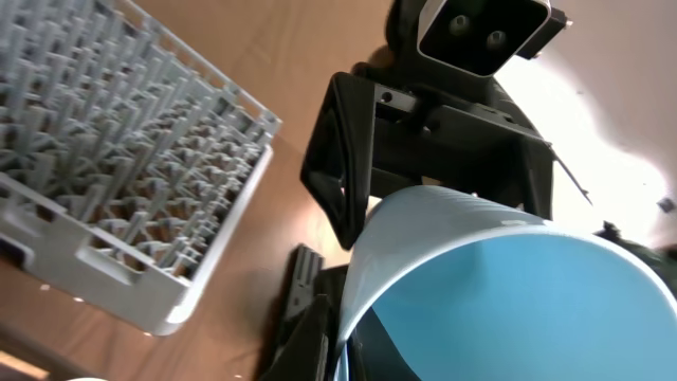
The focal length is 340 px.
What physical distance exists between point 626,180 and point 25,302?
4.25 metres

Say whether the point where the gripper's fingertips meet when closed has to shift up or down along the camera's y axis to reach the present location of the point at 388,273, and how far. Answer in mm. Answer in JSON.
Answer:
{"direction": "up", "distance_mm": 17}

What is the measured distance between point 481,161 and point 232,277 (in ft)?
1.47

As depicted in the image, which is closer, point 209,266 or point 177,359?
point 177,359

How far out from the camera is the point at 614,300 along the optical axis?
0.268 feet

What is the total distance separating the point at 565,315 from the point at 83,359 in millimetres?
430

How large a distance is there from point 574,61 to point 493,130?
333.1cm

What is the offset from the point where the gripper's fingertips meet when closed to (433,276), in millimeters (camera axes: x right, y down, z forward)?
(40, 2, 50)

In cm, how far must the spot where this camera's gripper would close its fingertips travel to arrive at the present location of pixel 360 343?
2.9

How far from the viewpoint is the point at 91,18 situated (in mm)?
616

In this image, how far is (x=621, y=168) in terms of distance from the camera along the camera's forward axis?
322.4 cm

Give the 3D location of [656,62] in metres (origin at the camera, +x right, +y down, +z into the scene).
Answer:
(2.521, -1.024, 2.724)

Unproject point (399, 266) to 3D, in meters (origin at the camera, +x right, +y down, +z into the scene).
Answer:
(0.012, 0.015, 0.069)

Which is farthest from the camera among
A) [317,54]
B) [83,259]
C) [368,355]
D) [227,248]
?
[317,54]

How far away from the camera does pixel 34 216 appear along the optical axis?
0.33m

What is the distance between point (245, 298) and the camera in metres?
0.53

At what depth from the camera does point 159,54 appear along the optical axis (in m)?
0.68

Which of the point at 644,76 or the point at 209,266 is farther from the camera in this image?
the point at 644,76

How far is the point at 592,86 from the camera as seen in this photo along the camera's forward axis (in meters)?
2.87

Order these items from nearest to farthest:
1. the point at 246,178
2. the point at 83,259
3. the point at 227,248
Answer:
the point at 83,259 → the point at 227,248 → the point at 246,178

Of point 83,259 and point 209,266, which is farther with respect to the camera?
point 209,266

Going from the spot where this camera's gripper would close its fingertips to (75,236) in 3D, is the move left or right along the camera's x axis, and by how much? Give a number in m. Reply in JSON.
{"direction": "left", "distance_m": 0.261}

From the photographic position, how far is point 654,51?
8.798 ft

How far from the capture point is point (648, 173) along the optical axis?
10.611 ft

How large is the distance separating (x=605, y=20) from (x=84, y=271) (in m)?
3.48

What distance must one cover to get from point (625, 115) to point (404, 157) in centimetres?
377.4

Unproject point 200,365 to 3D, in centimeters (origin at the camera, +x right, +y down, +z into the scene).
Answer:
(-17.3, 21.4, 41.8)
